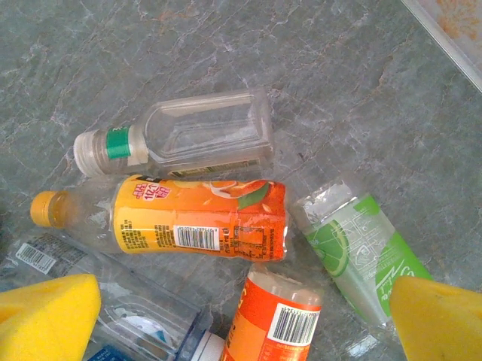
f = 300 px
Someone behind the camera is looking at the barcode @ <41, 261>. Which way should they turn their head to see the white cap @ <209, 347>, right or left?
Right.
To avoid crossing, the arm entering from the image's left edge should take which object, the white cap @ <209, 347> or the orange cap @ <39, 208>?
The orange cap.
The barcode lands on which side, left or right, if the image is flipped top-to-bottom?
Left.
